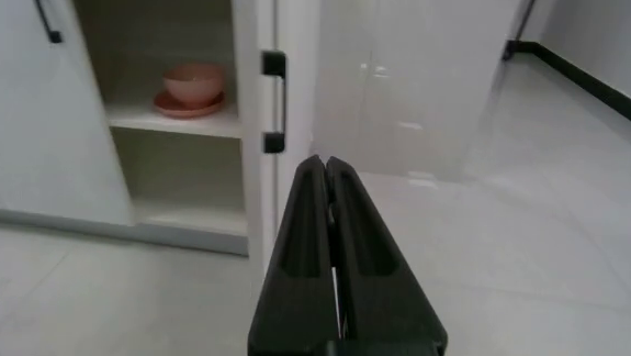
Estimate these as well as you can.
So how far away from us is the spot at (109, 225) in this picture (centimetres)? Approximately 101.9 cm.
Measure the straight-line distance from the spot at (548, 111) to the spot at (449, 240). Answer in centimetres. Approximately 125.8 cm.
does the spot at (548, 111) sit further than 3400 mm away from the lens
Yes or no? No.
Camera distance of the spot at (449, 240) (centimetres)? Approximately 110.3 cm.
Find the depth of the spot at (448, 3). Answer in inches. Approximately 42.9 in.
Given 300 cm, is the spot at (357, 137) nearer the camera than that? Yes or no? Yes.
